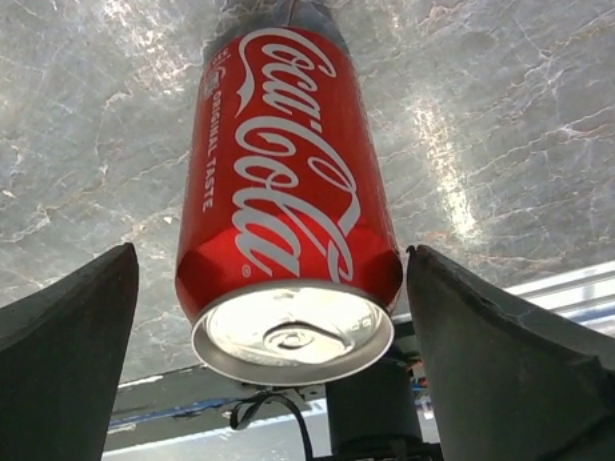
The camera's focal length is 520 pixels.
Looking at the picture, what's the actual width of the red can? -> 2.2 in
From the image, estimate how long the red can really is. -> 4.7 in
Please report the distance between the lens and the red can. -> 4.8 in
